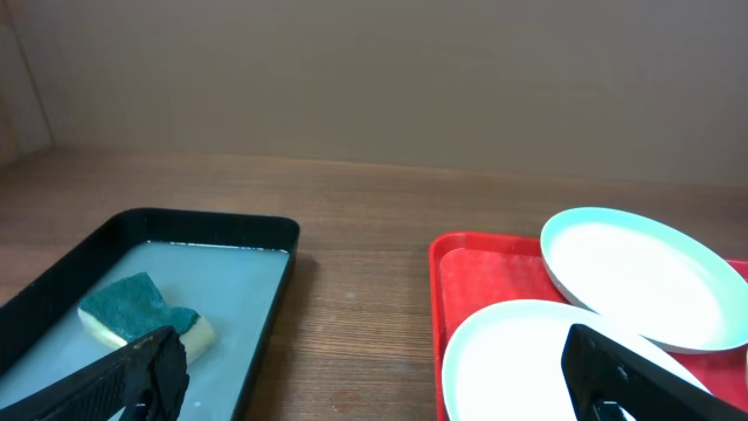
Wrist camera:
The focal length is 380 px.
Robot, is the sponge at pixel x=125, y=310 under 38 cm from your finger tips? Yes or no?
Yes
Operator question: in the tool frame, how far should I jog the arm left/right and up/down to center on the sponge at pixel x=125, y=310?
You'd move 18.4 cm left and 11.7 cm down.
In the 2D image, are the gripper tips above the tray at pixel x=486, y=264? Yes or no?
No.
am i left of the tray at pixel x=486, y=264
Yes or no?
Yes
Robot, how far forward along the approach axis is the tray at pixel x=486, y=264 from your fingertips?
Estimated 26.2 cm.
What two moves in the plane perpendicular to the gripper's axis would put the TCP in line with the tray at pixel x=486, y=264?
Go 11.8 cm right and 15.3 cm down.
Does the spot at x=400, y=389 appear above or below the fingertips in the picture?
In the picture, the spot at x=400, y=389 is below the fingertips.
